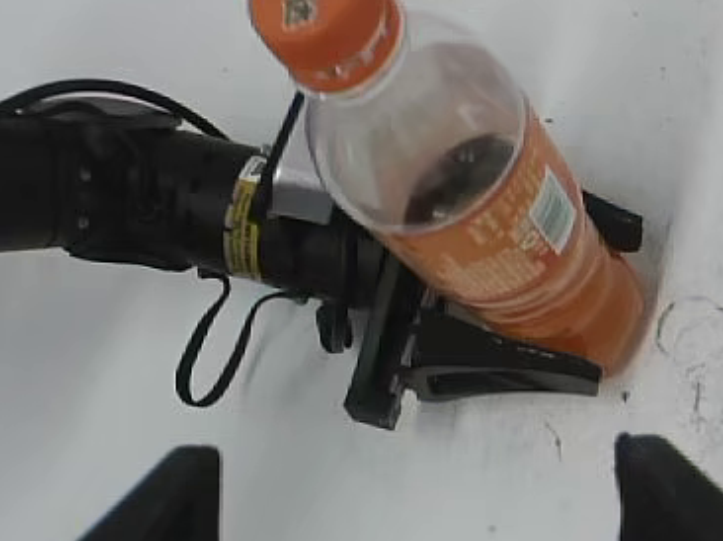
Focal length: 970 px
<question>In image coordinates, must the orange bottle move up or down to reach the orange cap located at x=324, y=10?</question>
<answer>Up</answer>
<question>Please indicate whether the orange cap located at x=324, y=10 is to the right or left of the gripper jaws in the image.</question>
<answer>Left</answer>
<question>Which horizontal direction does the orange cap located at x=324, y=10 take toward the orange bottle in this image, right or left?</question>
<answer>Right</answer>
